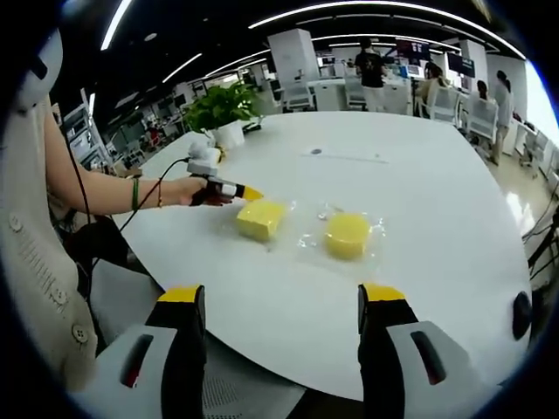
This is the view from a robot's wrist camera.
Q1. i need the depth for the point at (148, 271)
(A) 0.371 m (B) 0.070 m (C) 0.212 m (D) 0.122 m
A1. A

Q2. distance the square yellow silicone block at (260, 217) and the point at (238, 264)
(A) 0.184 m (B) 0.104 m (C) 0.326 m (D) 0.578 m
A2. B

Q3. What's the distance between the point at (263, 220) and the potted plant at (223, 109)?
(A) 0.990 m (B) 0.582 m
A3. B

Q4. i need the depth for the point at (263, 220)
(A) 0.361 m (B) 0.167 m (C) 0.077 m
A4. A

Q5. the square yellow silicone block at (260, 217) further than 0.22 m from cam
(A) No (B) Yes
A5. B

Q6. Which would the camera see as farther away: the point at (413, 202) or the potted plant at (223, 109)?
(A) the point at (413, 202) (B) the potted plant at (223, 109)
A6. B

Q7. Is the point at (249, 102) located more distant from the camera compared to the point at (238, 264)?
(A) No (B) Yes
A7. B

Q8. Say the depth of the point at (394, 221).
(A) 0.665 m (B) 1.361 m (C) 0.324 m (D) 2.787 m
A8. C

